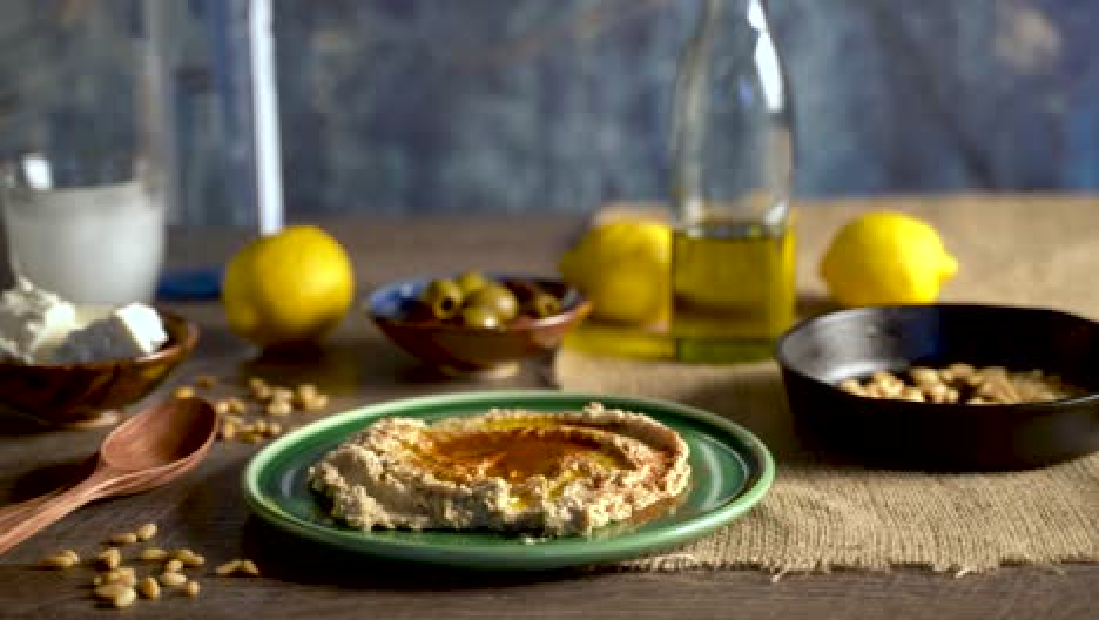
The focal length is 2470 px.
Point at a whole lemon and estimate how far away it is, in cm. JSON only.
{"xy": [886, 261], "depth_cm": 144.5}
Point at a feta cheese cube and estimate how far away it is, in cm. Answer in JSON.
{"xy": [113, 337], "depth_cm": 125.5}
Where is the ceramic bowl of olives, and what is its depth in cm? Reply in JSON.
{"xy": [477, 320], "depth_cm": 135.7}
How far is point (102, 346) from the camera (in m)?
1.254
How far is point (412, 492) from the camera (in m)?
1.094
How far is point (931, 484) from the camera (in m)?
1.167
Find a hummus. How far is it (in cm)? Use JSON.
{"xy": [503, 470], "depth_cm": 112.7}
